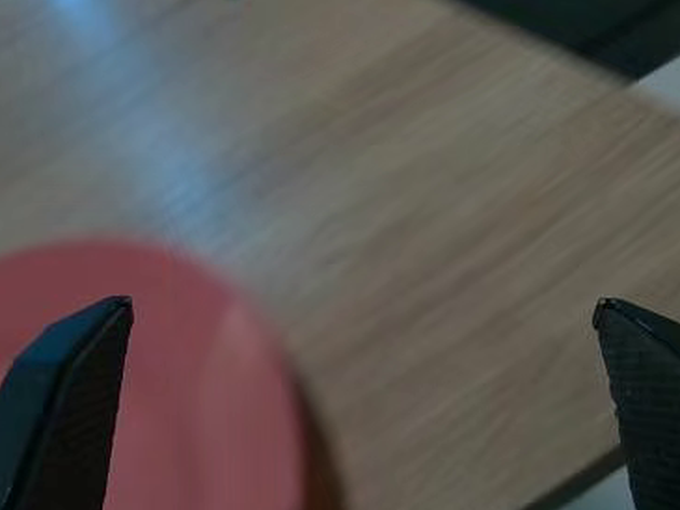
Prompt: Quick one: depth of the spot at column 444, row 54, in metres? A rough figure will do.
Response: 0.24 metres

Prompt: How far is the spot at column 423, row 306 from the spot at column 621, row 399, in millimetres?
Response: 77 millimetres

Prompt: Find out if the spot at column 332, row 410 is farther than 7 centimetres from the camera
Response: Yes

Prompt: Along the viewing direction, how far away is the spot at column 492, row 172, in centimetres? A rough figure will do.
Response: 20 centimetres

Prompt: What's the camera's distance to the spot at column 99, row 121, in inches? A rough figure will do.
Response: 13 inches

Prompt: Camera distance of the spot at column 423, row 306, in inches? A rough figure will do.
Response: 7 inches

